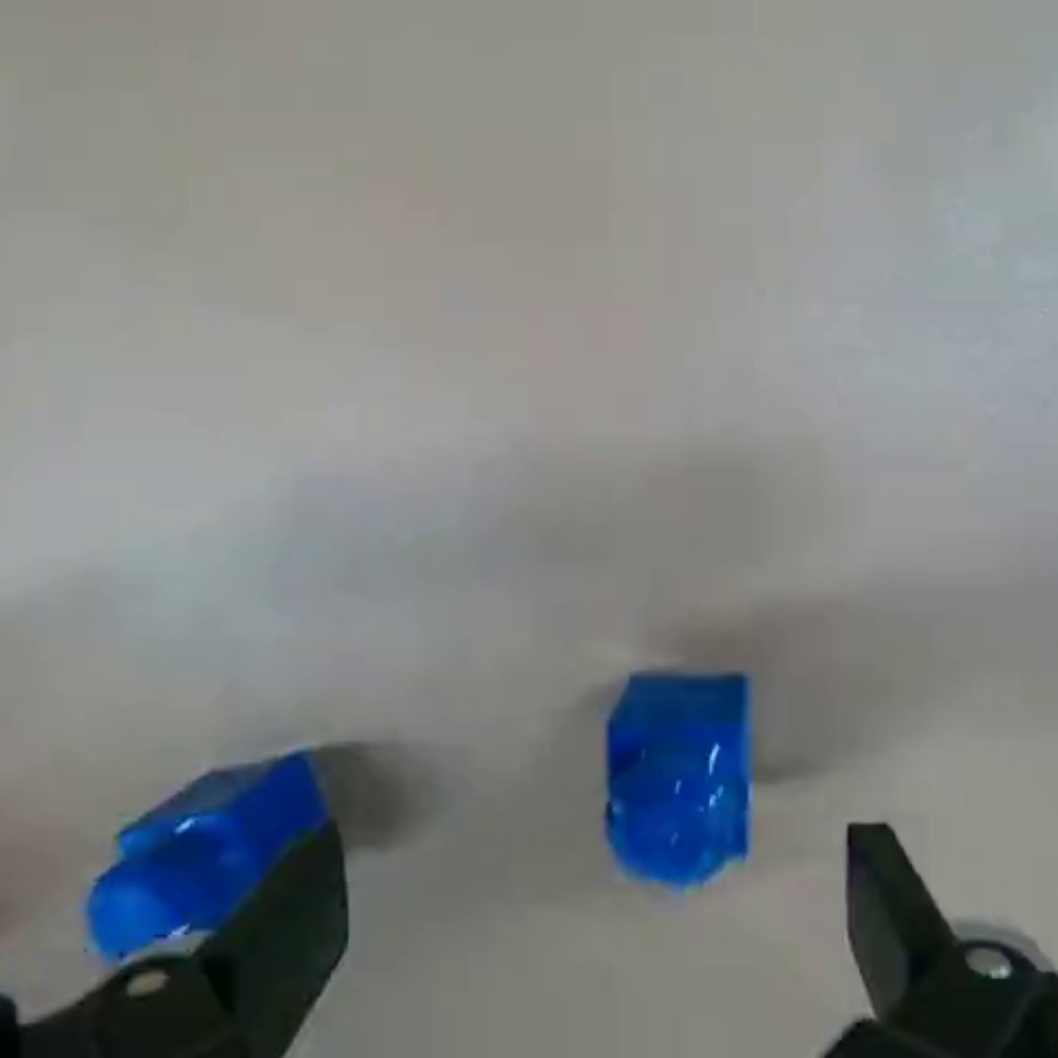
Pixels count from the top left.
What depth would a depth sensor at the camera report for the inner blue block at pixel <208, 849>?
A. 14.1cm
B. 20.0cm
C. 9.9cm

B.

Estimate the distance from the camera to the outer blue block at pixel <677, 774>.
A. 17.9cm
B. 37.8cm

A.

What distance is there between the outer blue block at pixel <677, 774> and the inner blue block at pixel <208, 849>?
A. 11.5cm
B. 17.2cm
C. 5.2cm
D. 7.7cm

A.

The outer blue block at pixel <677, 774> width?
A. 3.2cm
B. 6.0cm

A.

